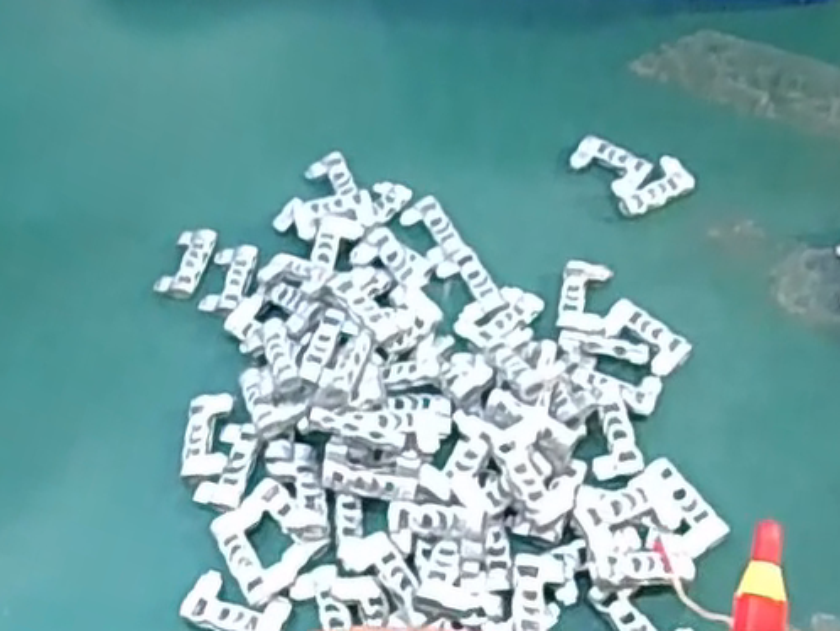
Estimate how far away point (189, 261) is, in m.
0.382
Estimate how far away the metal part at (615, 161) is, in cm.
40.2
